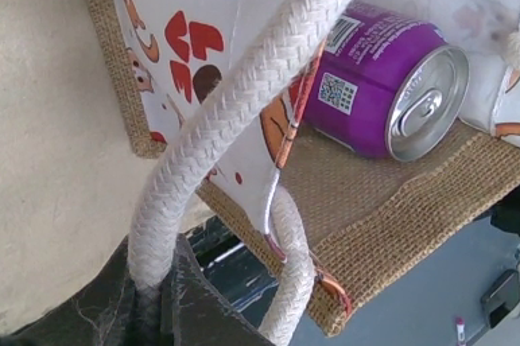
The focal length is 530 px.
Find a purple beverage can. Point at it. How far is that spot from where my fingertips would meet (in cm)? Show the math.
Where the fingertips would meet: at (156, 245), depth ≈ 14.8 cm
Purple beverage can: at (390, 84), depth ≈ 21.2 cm
Forward = object depth - fingertip depth = 21.2 - 14.8 = 6.4 cm
Right of the fingertips ≈ 9.1 cm
Down from the fingertips ≈ -5.4 cm
Distance = √(forward² + right² + down²) = √(6.4² + 9.1² + (-5.4)²) = 12.4 cm
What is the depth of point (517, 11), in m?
0.210
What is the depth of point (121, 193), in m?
0.307
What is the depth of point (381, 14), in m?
0.230
